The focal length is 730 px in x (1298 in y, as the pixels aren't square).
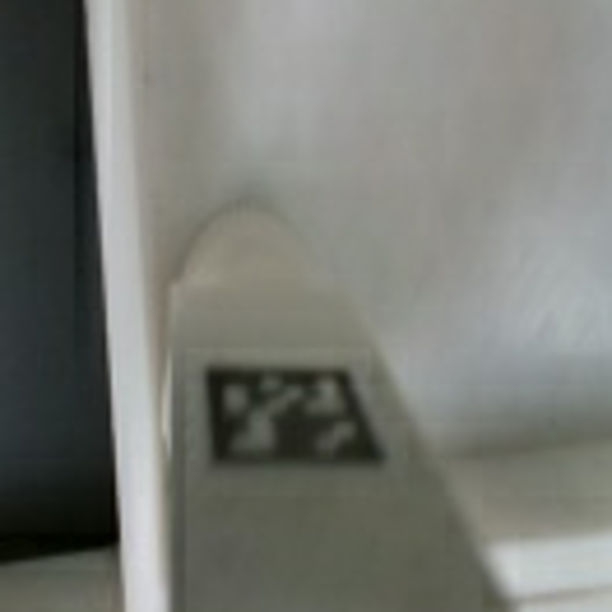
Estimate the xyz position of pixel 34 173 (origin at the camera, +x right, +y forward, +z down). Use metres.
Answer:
(-0.055, 0.148, -0.015)

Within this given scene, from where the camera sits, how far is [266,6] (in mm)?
148

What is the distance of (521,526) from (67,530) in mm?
98

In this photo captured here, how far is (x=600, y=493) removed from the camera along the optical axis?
15.7cm

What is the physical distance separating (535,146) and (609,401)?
0.128 ft

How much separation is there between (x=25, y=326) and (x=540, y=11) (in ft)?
0.371

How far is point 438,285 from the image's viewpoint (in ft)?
0.530

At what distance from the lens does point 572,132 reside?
0.526 feet

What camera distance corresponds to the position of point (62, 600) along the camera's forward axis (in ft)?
0.494

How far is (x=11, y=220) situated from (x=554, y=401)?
120mm

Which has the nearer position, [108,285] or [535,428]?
[108,285]

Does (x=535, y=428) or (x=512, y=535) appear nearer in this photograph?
(x=512, y=535)

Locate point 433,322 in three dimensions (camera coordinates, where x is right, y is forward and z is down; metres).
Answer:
(0.028, 0.162, 0.002)

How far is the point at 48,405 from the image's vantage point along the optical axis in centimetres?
15.5

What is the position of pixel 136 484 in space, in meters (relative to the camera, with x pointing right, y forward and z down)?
(-0.033, 0.141, 0.020)

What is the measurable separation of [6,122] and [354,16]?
0.071 metres

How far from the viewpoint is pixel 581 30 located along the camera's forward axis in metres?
0.157

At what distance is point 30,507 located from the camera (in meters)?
0.158

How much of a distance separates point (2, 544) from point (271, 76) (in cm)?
8.3

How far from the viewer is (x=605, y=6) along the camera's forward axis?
0.157 metres
